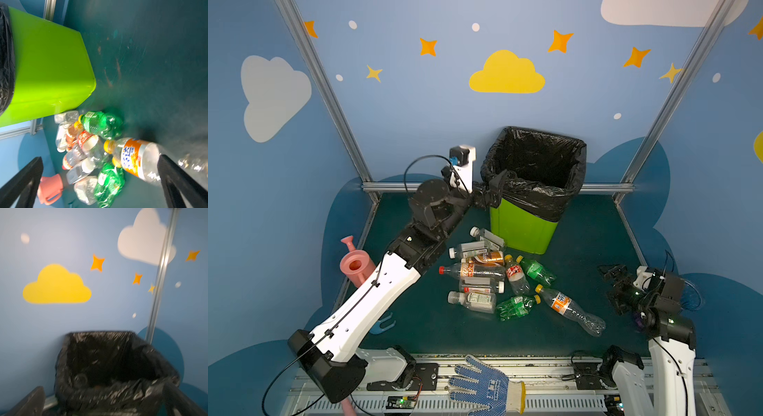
From fingertips to the orange-labelled bottle at [132, 158], what's the distance?
1. 47.6 cm
2. 14.8 cm
3. 26.5 cm
4. 85.4 cm
=> 2
